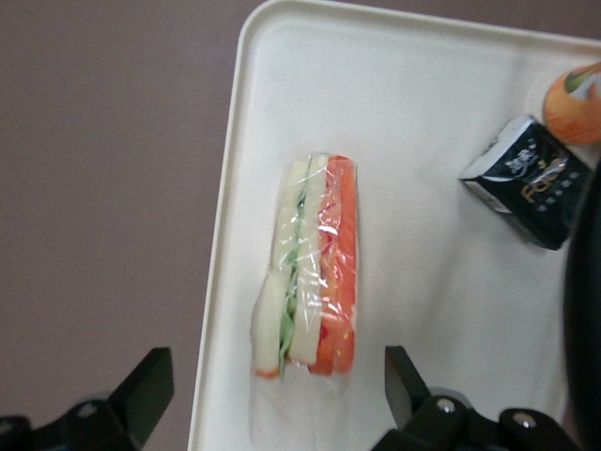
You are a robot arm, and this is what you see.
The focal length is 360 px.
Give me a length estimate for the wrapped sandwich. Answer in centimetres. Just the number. 13.0
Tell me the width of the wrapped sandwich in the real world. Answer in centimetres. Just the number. 5.0
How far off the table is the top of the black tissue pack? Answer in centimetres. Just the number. 2.8
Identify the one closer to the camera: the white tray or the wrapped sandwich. wrapped sandwich
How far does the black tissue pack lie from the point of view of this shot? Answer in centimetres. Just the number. 21.8
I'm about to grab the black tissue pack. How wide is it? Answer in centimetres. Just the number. 6.8
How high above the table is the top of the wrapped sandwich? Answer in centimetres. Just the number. 6.8
